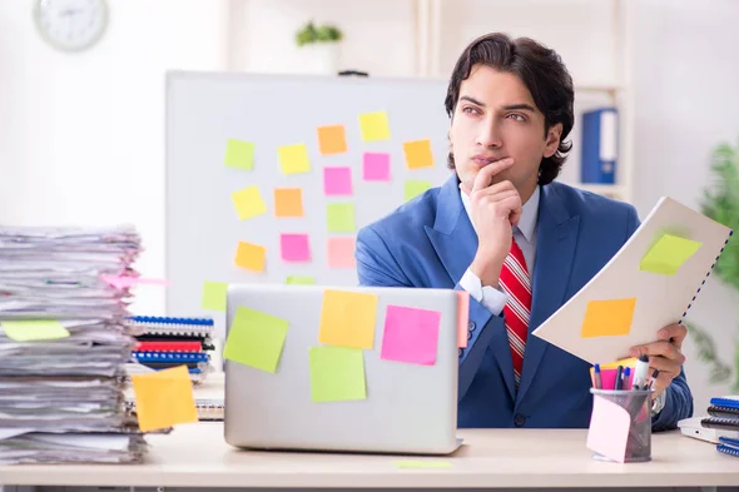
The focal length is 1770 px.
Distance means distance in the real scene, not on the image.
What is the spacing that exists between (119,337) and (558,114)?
5.23ft

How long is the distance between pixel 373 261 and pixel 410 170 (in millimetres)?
2522

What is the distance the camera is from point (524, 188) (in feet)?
12.0

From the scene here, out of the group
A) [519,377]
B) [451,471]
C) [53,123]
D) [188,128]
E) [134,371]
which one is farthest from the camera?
[53,123]

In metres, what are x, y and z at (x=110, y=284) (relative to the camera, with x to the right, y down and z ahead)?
(-0.34, 0.05, 2.34)

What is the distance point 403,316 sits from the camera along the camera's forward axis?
2.35m

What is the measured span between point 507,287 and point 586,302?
96cm

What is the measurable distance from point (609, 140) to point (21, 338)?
506 centimetres

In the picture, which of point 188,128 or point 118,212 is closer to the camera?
point 188,128

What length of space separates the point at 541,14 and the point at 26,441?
552cm

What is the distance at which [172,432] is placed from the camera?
271 cm

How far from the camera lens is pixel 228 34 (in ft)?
23.5

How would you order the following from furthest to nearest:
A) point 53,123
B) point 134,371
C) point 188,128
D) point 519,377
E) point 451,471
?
1. point 53,123
2. point 188,128
3. point 519,377
4. point 134,371
5. point 451,471

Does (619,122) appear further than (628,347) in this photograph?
Yes

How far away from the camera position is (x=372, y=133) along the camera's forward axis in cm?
602

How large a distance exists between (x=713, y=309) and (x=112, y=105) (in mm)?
2740

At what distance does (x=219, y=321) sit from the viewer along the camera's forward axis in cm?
580

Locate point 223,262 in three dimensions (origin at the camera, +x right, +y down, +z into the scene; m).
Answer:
(-0.48, 0.05, 5.84)

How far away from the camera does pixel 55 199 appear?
7.10 metres

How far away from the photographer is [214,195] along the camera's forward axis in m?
5.87

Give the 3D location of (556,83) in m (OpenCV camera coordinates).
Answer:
(0.38, -0.33, 3.61)

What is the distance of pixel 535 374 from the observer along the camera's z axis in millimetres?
3372

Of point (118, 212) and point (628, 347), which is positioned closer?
point (628, 347)
